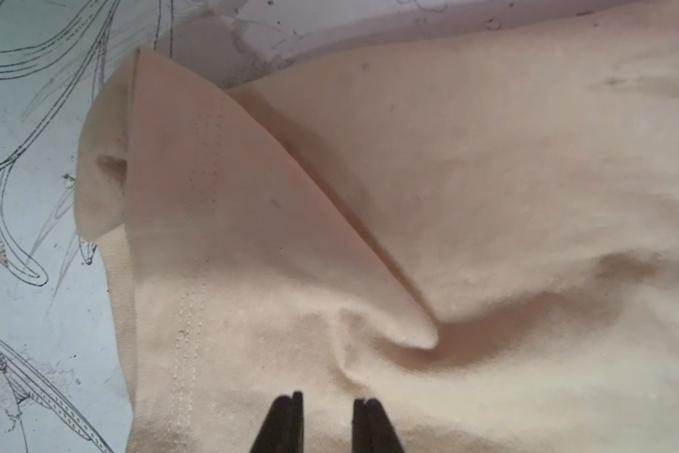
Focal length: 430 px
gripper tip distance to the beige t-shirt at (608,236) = 0.09 metres
